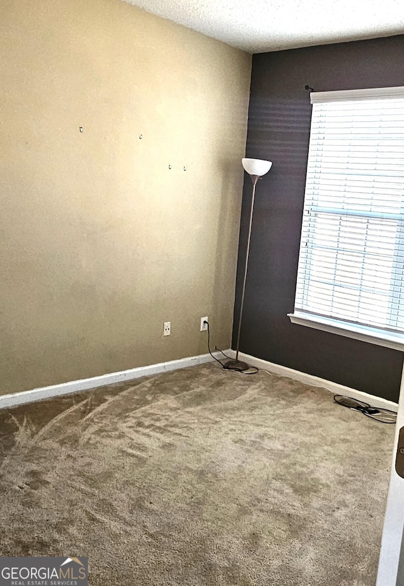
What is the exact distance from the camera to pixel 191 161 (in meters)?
4.22

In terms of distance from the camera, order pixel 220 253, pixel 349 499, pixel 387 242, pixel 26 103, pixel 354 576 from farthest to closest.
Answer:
pixel 220 253, pixel 387 242, pixel 26 103, pixel 349 499, pixel 354 576

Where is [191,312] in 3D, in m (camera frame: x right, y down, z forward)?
(-0.08, 0.16, 4.49)

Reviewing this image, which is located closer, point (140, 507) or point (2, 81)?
point (140, 507)

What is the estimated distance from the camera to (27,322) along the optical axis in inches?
136

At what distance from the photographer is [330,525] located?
2.47 metres

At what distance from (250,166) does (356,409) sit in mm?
1925

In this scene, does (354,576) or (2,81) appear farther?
(2,81)

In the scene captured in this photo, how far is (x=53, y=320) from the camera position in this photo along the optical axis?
3.58 metres

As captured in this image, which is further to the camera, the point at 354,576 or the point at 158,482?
the point at 158,482

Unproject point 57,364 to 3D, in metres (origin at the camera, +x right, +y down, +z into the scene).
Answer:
(-0.95, 0.47, 3.66)

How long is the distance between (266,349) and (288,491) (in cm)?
194

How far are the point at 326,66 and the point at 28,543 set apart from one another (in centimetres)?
361

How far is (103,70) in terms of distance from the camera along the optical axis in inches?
139

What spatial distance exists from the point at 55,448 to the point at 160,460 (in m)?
0.57

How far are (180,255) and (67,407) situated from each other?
1458mm

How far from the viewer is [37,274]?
3441 millimetres

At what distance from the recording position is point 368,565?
2.22m

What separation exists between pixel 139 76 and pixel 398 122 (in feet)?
5.80

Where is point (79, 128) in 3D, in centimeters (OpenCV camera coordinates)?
(-77, -103, 349)

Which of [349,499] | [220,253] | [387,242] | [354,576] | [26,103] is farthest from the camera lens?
[220,253]

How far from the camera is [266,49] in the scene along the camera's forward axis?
170 inches

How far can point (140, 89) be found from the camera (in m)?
3.78
